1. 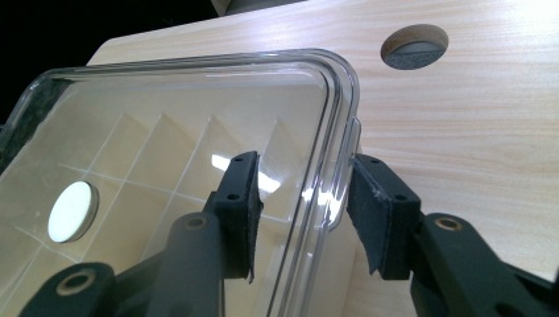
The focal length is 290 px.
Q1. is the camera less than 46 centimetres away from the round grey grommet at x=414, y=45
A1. yep

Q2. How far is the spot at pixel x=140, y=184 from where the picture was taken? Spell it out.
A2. twenty centimetres

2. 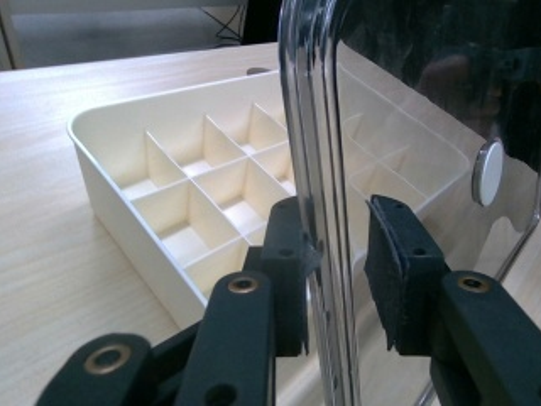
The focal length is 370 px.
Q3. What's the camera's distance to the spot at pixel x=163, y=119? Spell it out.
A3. thirty-one centimetres

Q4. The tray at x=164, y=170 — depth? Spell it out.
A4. thirty centimetres

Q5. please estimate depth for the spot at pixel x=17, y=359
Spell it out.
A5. twenty-two centimetres

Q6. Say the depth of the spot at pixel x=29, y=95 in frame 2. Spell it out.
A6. thirty-eight centimetres

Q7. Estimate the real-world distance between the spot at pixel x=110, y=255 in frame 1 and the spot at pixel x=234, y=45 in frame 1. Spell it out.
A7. twenty-five centimetres

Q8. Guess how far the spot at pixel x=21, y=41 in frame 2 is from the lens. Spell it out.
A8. one hundred fifty-four centimetres

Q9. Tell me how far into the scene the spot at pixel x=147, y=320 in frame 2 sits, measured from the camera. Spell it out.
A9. twenty-five centimetres

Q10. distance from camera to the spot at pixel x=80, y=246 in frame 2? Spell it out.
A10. twenty-eight centimetres

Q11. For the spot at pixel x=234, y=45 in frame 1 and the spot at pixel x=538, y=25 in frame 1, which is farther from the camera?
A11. the spot at pixel x=234, y=45 in frame 1

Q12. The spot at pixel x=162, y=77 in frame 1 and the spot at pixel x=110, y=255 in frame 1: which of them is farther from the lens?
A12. the spot at pixel x=162, y=77 in frame 1

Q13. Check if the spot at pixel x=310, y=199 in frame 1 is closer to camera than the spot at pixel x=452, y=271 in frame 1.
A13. nope

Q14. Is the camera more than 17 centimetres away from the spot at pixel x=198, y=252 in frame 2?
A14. yep

